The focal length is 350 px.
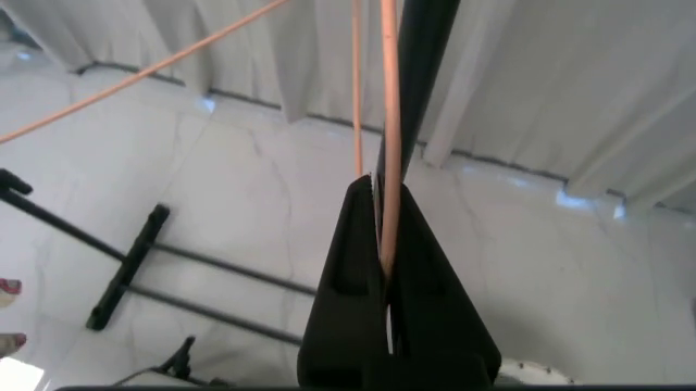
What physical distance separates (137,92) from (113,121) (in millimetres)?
150

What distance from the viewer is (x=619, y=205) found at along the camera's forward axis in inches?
47.15

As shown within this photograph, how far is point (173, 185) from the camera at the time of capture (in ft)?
4.01

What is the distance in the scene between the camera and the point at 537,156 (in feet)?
3.85

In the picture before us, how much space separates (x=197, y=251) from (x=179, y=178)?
0.29 m

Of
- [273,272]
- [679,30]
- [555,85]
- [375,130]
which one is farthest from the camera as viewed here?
[375,130]

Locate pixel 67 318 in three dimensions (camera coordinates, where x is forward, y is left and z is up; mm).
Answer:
(1019, 816, -363)

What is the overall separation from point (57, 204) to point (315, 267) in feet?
3.00

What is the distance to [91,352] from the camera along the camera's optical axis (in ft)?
3.21

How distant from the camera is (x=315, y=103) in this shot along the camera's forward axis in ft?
4.20

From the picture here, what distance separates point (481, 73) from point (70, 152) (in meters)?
1.41

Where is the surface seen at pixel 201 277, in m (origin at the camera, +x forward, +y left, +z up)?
(1.079, 0.441, -0.252)

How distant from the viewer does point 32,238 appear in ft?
3.69

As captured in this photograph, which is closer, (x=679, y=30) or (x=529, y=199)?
(x=679, y=30)

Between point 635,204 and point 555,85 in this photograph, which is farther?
point 635,204

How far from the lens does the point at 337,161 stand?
4.148ft

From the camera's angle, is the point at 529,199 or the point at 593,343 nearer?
the point at 593,343

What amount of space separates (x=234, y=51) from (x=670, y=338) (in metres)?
1.65

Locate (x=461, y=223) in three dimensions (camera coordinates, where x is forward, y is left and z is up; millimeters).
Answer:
(1164, -389, -90)

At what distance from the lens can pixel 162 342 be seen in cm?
99.5

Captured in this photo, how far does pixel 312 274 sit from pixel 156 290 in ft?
1.57

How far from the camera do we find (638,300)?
106.6 cm

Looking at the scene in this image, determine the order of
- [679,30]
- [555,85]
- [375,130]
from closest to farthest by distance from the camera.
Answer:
[679,30] → [555,85] → [375,130]
